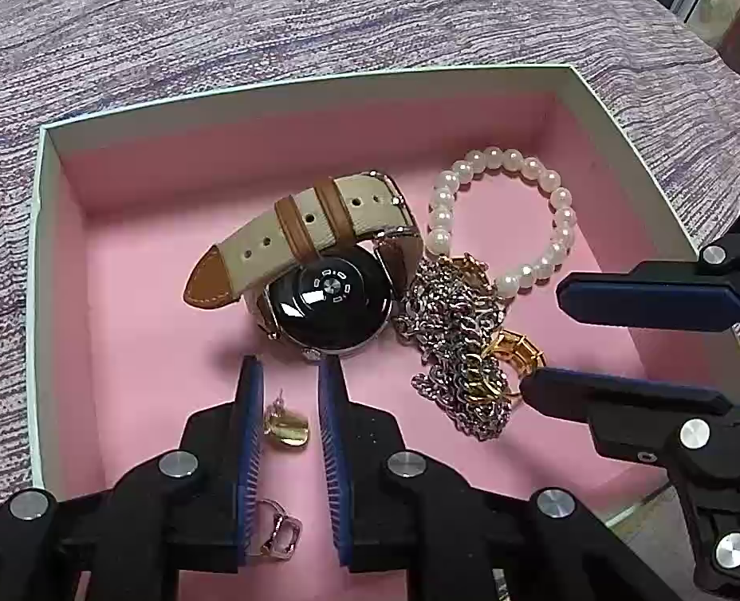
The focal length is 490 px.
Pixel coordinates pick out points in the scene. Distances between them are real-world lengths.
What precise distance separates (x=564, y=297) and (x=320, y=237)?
75mm

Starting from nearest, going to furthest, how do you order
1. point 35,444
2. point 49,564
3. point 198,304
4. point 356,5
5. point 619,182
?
point 49,564 < point 35,444 < point 198,304 < point 619,182 < point 356,5

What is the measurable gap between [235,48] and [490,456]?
8.10 inches

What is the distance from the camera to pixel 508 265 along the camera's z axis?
0.181 meters

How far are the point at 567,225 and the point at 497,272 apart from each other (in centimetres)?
3.9

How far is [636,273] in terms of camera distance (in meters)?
0.124

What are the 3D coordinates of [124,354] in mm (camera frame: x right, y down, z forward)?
(-77, 19, 142)

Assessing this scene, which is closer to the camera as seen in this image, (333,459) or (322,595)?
(333,459)

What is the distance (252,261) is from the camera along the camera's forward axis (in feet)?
0.370

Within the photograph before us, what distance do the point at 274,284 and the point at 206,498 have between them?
0.087 metres

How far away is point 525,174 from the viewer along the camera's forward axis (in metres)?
0.197

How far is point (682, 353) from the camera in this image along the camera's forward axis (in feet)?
0.496

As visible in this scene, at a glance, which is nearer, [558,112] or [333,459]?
[333,459]

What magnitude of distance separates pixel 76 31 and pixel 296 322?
0.203 m

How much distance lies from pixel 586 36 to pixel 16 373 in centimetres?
35.7

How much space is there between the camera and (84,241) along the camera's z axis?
148mm

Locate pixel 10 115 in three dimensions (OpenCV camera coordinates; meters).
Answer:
(-0.161, -0.081, 0.167)

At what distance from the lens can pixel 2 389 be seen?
127 mm

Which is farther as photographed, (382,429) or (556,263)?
(556,263)

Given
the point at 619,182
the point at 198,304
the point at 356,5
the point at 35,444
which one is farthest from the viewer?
the point at 356,5

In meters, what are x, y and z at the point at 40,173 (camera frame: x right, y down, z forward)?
(-0.090, -0.034, 0.109)

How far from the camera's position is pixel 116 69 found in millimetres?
190

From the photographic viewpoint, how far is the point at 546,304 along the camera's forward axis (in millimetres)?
178
